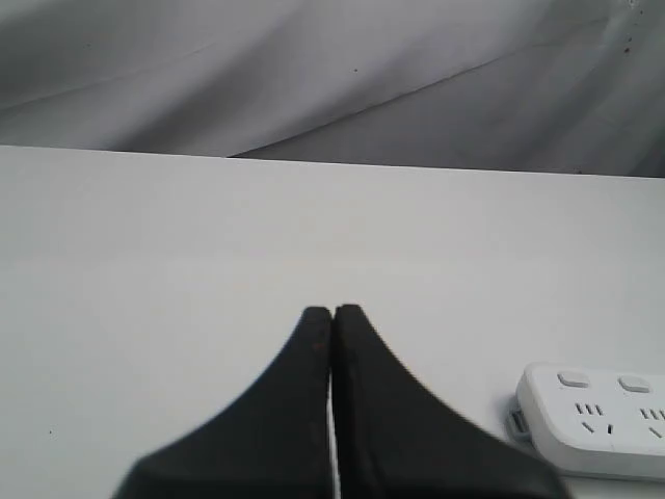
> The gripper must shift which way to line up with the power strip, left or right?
Right.
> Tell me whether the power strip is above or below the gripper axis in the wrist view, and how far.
5.6 inches down.
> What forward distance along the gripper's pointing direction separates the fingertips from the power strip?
Approximately 5.8 inches.
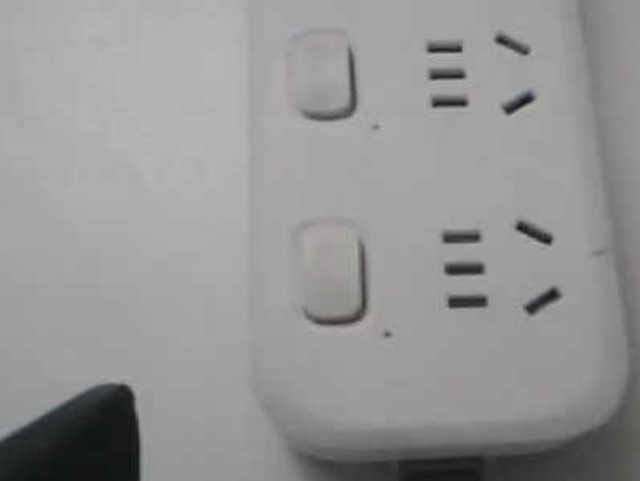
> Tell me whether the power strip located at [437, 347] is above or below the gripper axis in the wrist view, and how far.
0.3 inches up.
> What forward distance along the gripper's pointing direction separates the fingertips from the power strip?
Approximately 1.1 inches.
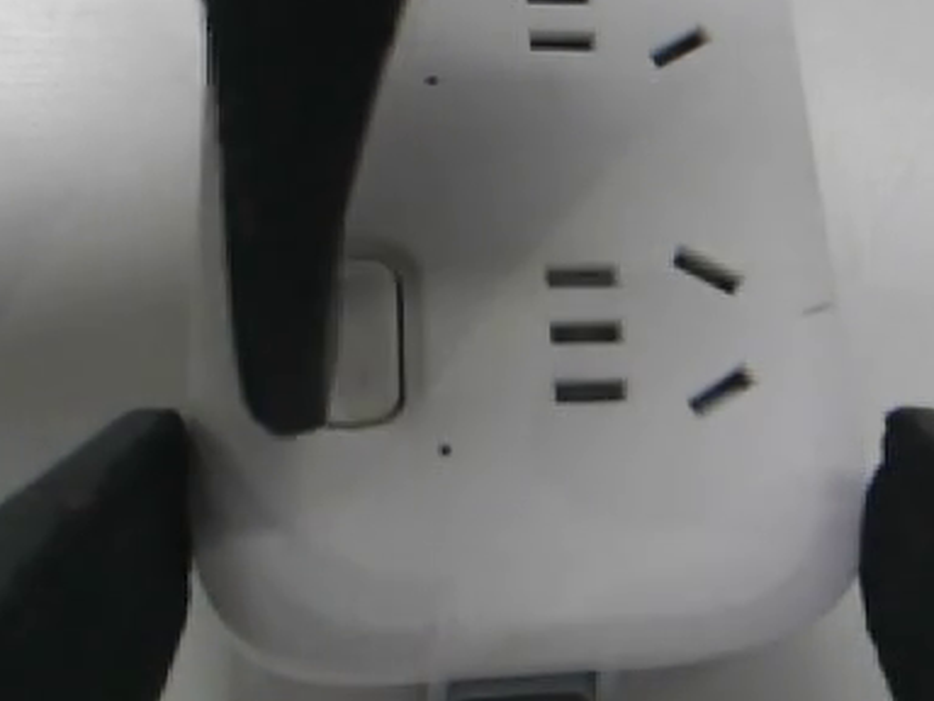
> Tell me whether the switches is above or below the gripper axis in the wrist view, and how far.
0.7 inches up.
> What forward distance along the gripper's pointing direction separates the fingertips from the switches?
Approximately 0.4 inches.
